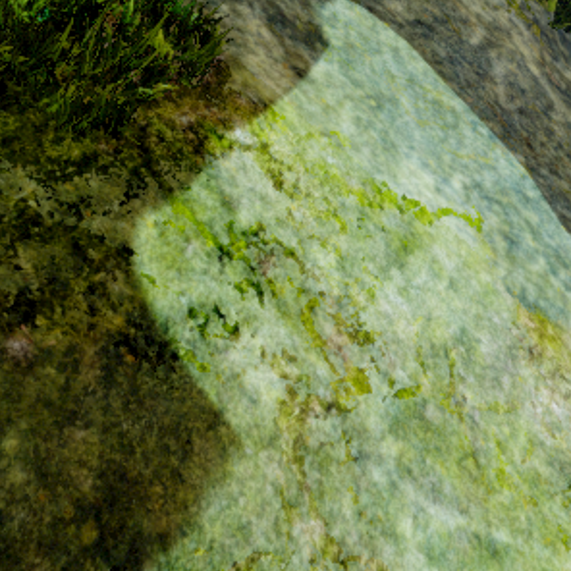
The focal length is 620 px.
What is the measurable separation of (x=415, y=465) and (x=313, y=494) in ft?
2.39

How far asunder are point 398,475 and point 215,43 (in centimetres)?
282

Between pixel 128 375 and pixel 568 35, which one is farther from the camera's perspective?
pixel 568 35

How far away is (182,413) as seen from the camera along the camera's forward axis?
2554 mm

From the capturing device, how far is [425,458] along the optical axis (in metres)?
3.38

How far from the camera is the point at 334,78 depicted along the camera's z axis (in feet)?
16.8

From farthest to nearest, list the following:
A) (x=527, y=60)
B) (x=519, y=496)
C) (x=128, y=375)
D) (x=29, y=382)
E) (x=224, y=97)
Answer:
(x=527, y=60)
(x=224, y=97)
(x=519, y=496)
(x=128, y=375)
(x=29, y=382)

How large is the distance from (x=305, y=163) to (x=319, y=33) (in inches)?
73.0

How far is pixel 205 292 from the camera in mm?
2969

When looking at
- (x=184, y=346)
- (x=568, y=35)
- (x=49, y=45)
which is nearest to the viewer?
(x=184, y=346)

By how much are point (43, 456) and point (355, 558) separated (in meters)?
1.47

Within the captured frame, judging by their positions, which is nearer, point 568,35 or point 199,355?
point 199,355

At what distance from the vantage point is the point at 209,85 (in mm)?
3957

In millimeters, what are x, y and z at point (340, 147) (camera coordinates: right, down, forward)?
(345, -982, 4553)

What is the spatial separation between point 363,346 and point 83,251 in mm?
1679

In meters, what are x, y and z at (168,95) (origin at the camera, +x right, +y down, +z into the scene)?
(-0.72, -1.14, 3.63)

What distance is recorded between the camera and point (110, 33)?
10.7 ft

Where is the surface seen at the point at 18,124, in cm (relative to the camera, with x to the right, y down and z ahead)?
(-123, -74, 266)

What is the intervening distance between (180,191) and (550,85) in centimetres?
614

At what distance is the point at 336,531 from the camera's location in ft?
9.13

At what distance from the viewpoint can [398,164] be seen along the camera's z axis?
4.93 metres

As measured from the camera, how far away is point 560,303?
17.1 feet

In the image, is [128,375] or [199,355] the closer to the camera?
[128,375]
